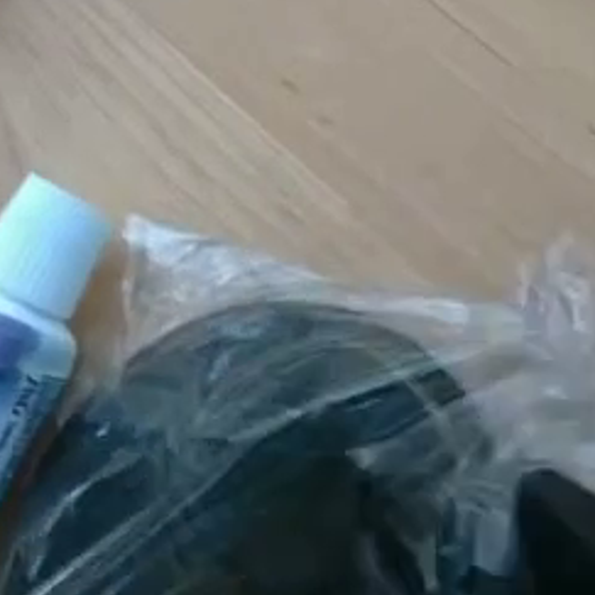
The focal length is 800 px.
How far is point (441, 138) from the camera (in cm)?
10.9
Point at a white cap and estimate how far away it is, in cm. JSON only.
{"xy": [47, 236], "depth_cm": 11.5}
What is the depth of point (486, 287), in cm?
11.6
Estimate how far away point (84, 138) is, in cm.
11.5
